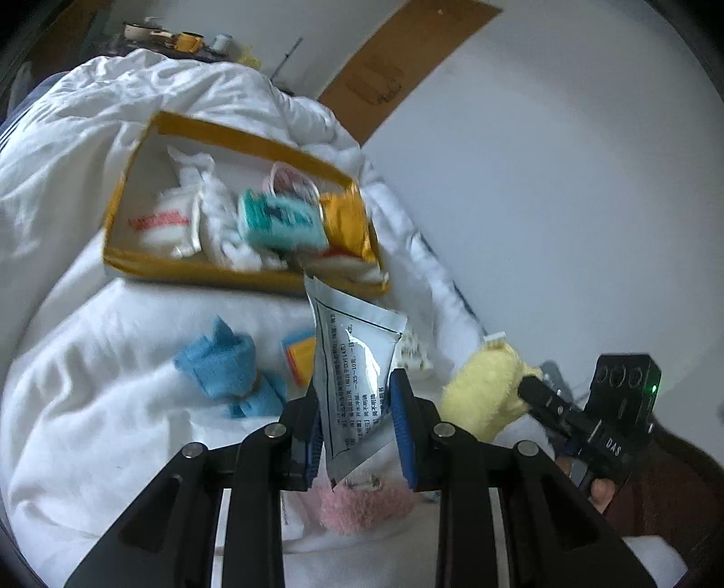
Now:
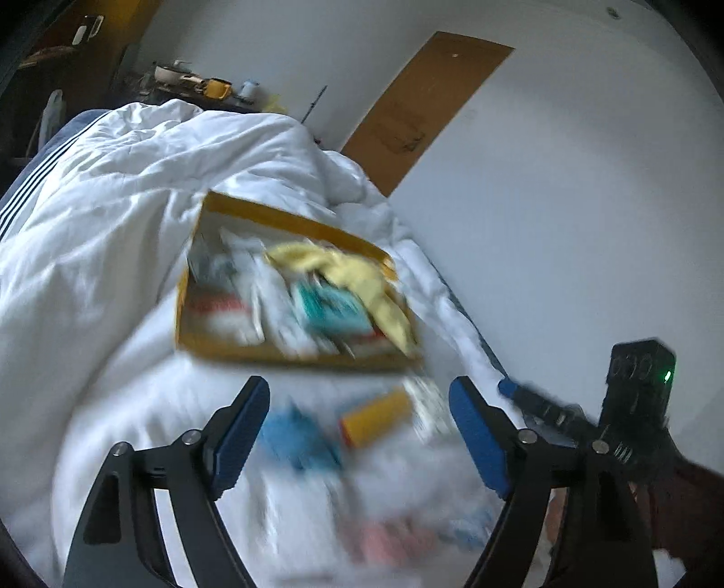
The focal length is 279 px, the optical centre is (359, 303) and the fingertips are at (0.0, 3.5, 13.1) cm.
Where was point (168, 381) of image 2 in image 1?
[95, 309]
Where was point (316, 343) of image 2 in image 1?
[261, 256]
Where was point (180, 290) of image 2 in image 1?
[112, 204]
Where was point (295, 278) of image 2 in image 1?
[243, 190]
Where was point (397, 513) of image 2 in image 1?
[359, 466]
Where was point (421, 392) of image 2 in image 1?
[388, 323]
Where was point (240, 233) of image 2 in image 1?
[189, 151]
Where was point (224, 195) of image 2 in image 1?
[172, 114]
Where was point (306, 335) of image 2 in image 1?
[249, 247]
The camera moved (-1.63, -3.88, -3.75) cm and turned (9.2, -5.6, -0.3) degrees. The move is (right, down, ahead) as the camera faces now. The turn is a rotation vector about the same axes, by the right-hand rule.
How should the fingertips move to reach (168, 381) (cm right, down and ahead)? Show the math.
Match in image 1: (95, 309)
Lens distortion: too large to triangulate
Depth by eye ≈ 18.2 cm
Right of the camera ≈ -15.7 cm
Down from the camera ≈ 6.4 cm
Offset = (right, down, depth) − fingertips = (-15.7, 6.4, 18.2) − (0.0, 3.5, 13.1) = (-15.7, 2.9, 5.1) cm
Would the fingertips close on that exact spot? no
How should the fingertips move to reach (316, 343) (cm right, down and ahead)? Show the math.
Match in image 1: (261, 256)
Lens distortion: small
With the camera's turn undone = (261, 256) rotated by (-9.2, 5.6, 0.3) degrees = (292, 302)
Parallax in y = 302 − 343 = -41 px
Pixels from centre = 302 − 303 = -1 px
Depth = (focal length × move down − pixels from centre × move ahead) ÷ parallax = (279 × (-3.88) − (-1) × (-3.75)) ÷ (-41) = (-1082.52 − 3.75) ÷ (-41) = -1086.27 ÷ (-41) = 26.5 cm
Right of the camera = (x − centre x) × depth ÷ focal length = (316 − 359) × 26.5 ÷ 279 = -4.1 cm
Down from the camera = (y − centre y) × depth ÷ focal length = (343 − 303) × 26.5 ÷ 279 = 3.8 cm
Offset = (right, down, depth) − fingertips = (-4.1, 3.8, 26.5) − (0.0, 3.5, 13.1) = (-4.1, 0.3, 13.4) cm
Would the fingertips close on that exact spot? no
